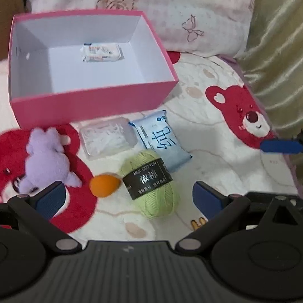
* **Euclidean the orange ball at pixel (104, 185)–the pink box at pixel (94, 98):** 14.4 cm.
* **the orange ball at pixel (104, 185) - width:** 4.0 cm.
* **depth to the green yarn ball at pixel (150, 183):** 32.2 cm.
